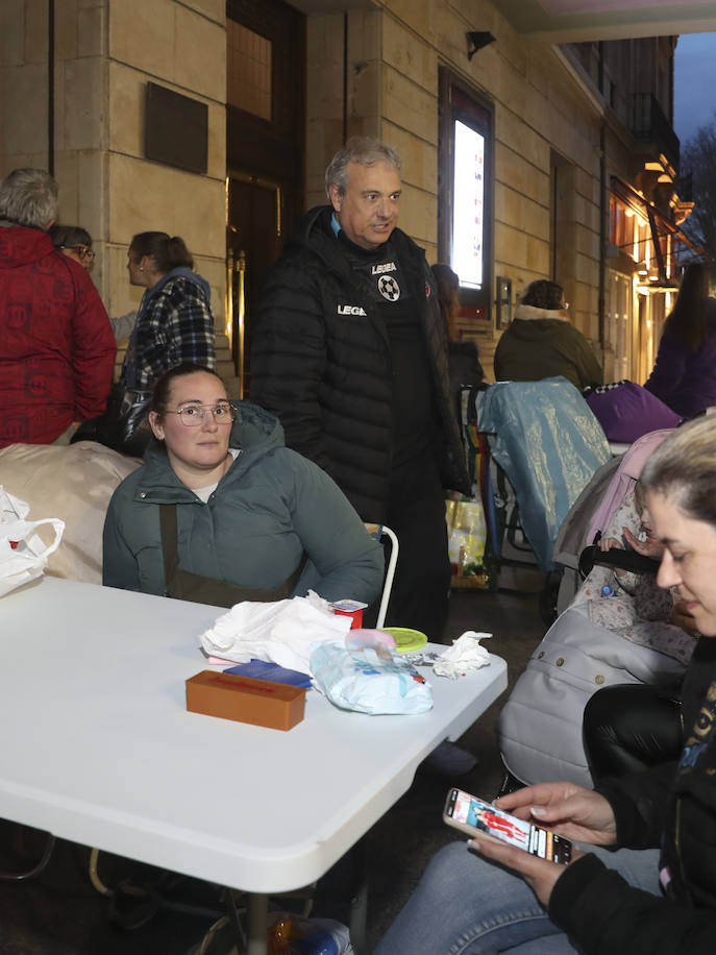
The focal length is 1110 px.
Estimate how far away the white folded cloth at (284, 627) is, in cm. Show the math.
Edge pixels: (200, 648), (351, 626)
Physical size ≈ 30.9 cm
Size in the image = √((351 - 200)² + (648 - 626)²) = 153 px
Distance from the camera = focal length × physical size / size in the image = 1110 × 30.9 / 153 = 224.2 cm
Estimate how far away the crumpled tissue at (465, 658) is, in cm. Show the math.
Edge pixels: (433, 660), (491, 636)
Physical size ≈ 12.9 cm
Size in the image = √((491 - 433)² + (660 - 636)²) = 63 px
Distance from the camera = focal length × physical size / size in the image = 1110 × 12.9 / 63 = 227.3 cm
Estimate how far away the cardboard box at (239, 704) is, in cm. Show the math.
Edge pixels: (185, 689), (305, 711)
Physical size ≈ 21.1 cm
Size in the image = √((305 - 185)² + (711 - 689)²) = 122 px
Distance from the camera = focal length × physical size / size in the image = 1110 × 21.1 / 122 = 192.0 cm
